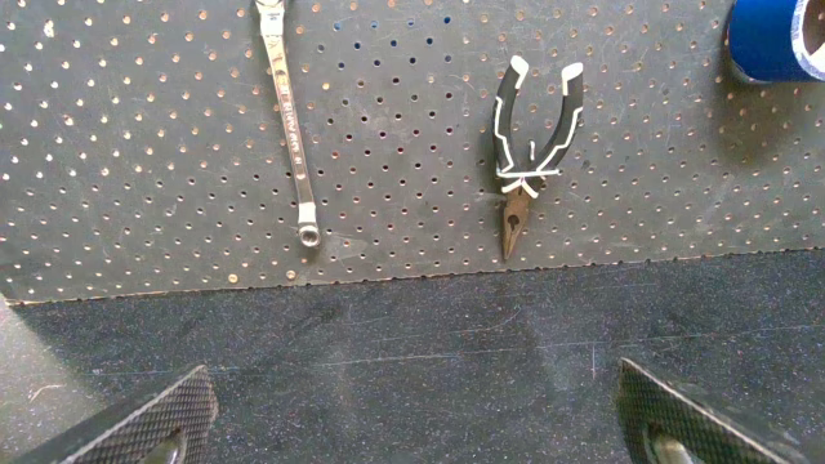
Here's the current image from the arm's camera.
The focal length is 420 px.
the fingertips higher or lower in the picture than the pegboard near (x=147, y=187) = lower
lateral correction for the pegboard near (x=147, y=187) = left
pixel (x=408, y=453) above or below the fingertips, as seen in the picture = below
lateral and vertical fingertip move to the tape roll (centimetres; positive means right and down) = (+22.9, -7.4)
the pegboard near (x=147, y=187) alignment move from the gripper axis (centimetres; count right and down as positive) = (-22.2, +4.3)
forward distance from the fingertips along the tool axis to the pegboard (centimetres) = 23.2
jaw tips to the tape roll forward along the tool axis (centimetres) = 24.9
